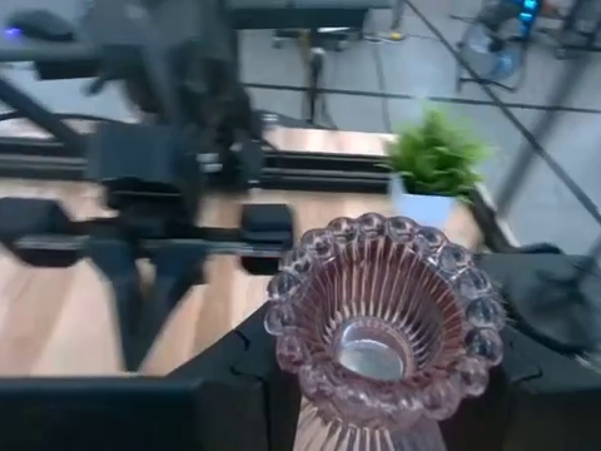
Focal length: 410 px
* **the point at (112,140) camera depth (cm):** 23.0
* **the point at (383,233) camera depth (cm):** 8.0
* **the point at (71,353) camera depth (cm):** 37.4
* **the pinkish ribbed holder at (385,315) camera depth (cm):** 8.6
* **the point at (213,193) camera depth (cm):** 55.5
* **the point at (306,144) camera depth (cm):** 66.5
